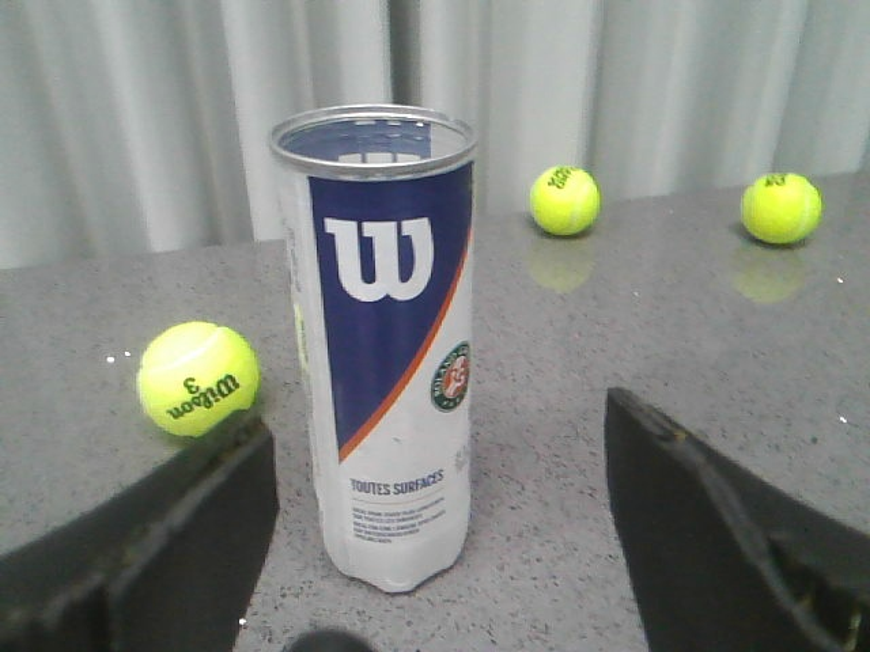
Which border of the image, right or left, is farther from the tennis ball at 197,376?

right

If the image is rotated 180 degrees, which side of the Wilson ball at 783,204 does the can at 375,182 end up on: left or right?

right

Would the Wilson ball at 783,204 have to shift left in the image to move horizontally toward the can at 375,182?

yes

If both were the same real size, which would look bigger in the photo: the Wilson ball at 783,204 or the tennis ball at 197,376?

the tennis ball

Moving straight at a fixed speed, which of the can at 375,182 or the Wilson ball at 783,204 would take the camera fewer seconds to touch?

the can

If the image is covered over from the top downward, is the tennis ball at 197,376 hidden before the can at 375,182?

no

